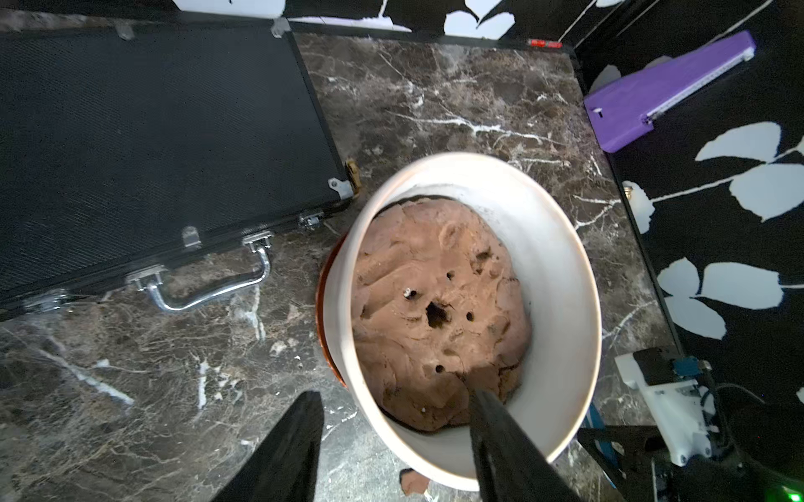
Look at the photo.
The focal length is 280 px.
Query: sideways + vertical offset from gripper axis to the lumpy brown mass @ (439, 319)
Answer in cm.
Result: The sideways and vertical offset from the gripper's axis to the lumpy brown mass @ (439, 319) is 3.8 centimetres to the right and 7.4 centimetres down.
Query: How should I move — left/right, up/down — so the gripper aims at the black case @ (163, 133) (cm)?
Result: Getting the TCP in line with the black case @ (163, 133) takes 20.4 centimetres to the left and 5.7 centimetres up.
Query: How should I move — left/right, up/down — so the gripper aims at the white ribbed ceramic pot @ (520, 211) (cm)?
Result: Getting the TCP in line with the white ribbed ceramic pot @ (520, 211) takes 10.9 centimetres to the right and 0.1 centimetres up.
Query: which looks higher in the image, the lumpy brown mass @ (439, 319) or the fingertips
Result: The lumpy brown mass @ (439, 319) is higher in the image.
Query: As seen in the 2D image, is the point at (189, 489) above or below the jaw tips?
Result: The point at (189, 489) appears below the jaw tips in the 2D image.
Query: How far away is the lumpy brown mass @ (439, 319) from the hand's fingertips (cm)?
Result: Straight-line range from the fingertips to the lumpy brown mass @ (439, 319): 14.9 centimetres.
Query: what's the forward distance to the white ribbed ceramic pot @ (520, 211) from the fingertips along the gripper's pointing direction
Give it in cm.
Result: The approach-axis offset between the TCP and the white ribbed ceramic pot @ (520, 211) is 16.7 centimetres.
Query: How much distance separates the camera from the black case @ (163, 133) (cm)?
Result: Relative to the camera, the black case @ (163, 133) sits at a depth of 24.8 centimetres.
